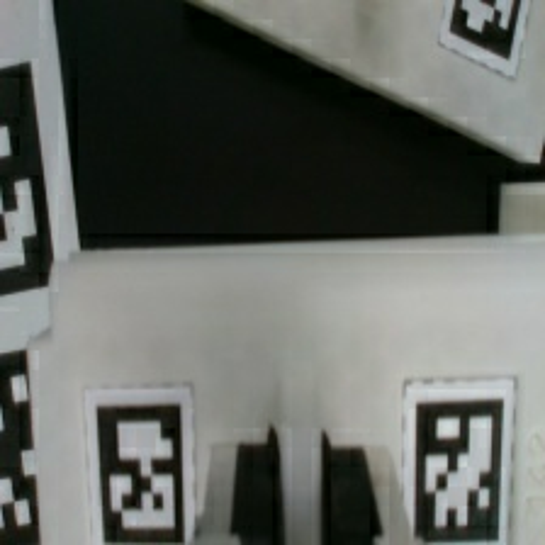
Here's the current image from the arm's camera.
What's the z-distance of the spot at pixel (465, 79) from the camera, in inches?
~4.9 in.
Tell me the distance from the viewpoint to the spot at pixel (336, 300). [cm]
~11.3 cm.
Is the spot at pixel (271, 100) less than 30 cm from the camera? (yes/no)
Yes.
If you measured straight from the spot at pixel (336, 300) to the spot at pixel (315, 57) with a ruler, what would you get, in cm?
~4.7 cm.
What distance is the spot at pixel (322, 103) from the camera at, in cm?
~13.7 cm.
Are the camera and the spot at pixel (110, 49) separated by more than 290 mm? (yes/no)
No.
